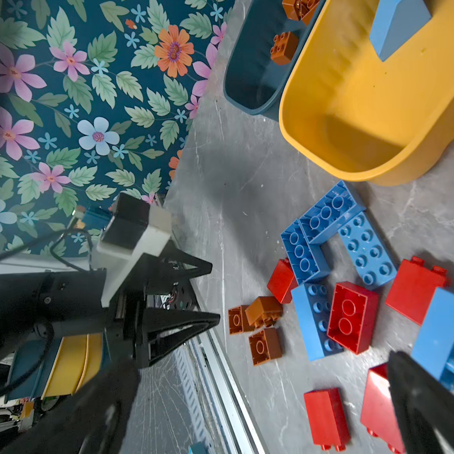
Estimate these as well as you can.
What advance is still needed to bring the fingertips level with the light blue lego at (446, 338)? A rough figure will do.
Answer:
53 millimeters
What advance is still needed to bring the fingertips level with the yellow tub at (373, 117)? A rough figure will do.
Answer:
213 millimeters
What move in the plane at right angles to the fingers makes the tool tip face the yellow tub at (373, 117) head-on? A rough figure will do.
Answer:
118 millimeters to the right and 60 millimeters up
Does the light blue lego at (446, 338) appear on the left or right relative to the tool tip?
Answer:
right
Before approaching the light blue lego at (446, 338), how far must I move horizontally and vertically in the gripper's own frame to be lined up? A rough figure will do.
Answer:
121 millimeters to the right and 47 millimeters down
